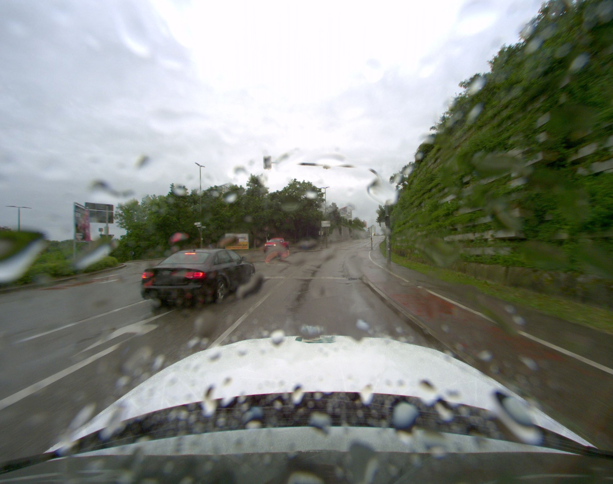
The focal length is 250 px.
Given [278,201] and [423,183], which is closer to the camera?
[423,183]

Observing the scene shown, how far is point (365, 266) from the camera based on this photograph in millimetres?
14213

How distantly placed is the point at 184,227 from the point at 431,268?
3657 cm

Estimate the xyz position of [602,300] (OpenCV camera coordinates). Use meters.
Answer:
(5.74, 1.12, 4.62)

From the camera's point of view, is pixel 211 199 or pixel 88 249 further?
pixel 211 199

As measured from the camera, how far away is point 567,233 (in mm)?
6113

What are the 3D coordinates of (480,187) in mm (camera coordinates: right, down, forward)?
(7319, -2276, 10173)

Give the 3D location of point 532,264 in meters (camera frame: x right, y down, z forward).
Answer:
(6.04, 0.61, 6.42)

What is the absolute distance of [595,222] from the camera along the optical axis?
5334 mm

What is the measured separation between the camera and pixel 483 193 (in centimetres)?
910

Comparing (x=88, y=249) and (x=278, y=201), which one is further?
(x=278, y=201)

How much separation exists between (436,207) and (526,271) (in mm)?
8218

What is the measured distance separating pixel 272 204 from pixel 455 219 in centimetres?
3606

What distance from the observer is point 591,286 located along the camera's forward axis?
15.9ft

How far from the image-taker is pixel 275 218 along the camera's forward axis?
4757 centimetres

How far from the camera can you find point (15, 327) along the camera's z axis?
4755mm

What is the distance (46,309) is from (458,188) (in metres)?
15.5

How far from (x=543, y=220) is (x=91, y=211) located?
2538 cm

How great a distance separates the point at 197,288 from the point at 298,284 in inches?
170

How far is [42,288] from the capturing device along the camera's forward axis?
372 inches

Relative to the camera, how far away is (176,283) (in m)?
5.43

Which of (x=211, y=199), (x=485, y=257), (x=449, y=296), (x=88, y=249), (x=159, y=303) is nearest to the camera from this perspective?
(x=159, y=303)

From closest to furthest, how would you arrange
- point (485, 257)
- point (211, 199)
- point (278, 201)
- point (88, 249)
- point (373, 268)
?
point (485, 257) → point (373, 268) → point (88, 249) → point (211, 199) → point (278, 201)
